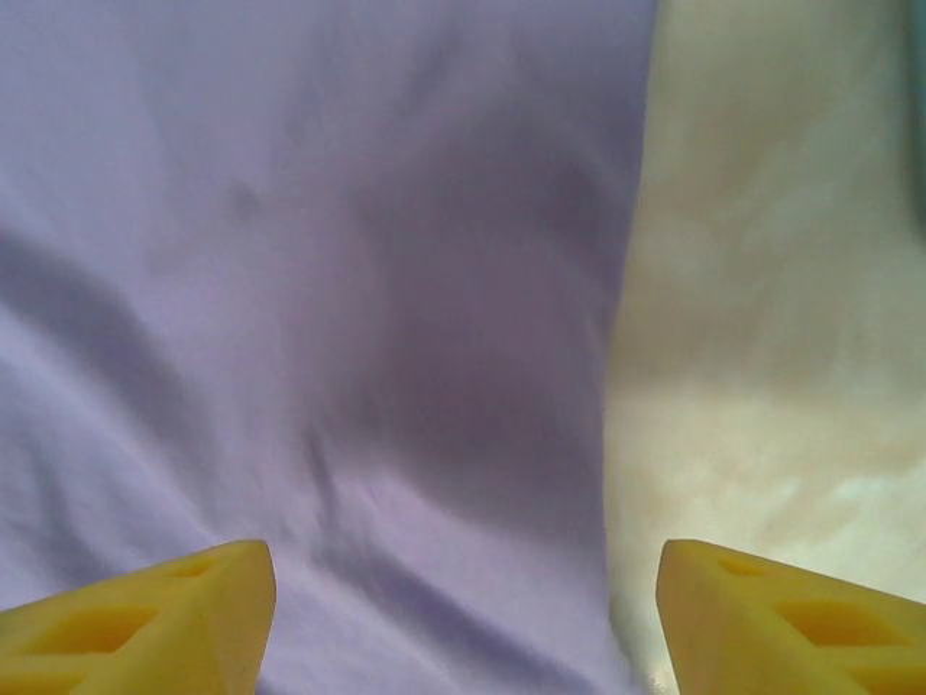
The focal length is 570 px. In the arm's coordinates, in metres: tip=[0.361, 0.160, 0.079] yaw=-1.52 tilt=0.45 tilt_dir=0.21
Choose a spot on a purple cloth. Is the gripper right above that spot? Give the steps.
Purple cloth: pixel (313, 235)
Spot straight below the gripper: (482, 477)
Error right in the image ≈ -0.048 m
Error up in the image ≈ 0.069 m
Image right, in the arm's axes = (cos(yaw), sin(yaw)) = (cos(-1.52), sin(-1.52)) = (0.051, -0.999)
Image up, in the arm's axes = (-sin(yaw), cos(yaw)) = (0.999, 0.051)
Move = error right · image right + error up · image up = -0.048 · (0.051, -0.999) + 0.069 · (0.999, 0.051) = (0.066, 0.051) m
Goal = tip + move = (0.361, 0.160) + (0.066, 0.051) = (0.427, 0.211) m
Length of the move = √(0.066² + 0.051²) = 0.083 m
Lined up (within 0.02 m)? 0.083 ≥ 0.02, so no
